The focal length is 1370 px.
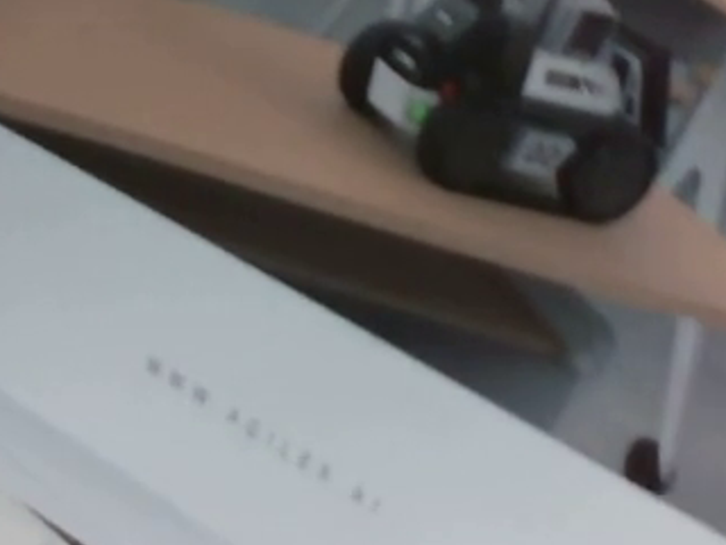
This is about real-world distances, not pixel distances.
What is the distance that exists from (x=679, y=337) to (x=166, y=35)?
121 mm

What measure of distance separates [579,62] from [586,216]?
3.0 cm

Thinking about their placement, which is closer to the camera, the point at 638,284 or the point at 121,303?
the point at 638,284

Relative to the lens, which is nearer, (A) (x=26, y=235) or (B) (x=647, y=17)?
(B) (x=647, y=17)

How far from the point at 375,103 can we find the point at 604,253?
5.4cm

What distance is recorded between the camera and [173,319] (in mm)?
279

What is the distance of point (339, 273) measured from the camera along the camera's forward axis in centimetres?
26.7

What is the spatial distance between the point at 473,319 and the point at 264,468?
1.97 inches

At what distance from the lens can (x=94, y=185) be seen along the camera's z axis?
0.948 feet

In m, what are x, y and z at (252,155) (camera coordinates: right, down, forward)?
(-0.022, -0.024, 0.275)

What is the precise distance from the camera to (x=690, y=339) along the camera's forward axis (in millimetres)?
244

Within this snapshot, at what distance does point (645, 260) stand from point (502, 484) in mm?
48

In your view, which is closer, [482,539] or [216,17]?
[482,539]

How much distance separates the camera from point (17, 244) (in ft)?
0.968

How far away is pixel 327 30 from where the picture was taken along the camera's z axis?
0.274 m

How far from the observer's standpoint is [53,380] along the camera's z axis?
0.286m

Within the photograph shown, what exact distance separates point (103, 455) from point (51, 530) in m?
0.023

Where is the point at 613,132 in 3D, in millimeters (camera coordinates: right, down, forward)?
(46, -26, 253)

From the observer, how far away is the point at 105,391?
0.924ft

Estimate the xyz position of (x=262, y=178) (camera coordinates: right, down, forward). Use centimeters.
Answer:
(-2.0, -1.9, 27.4)

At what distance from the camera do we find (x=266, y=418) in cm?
26.8
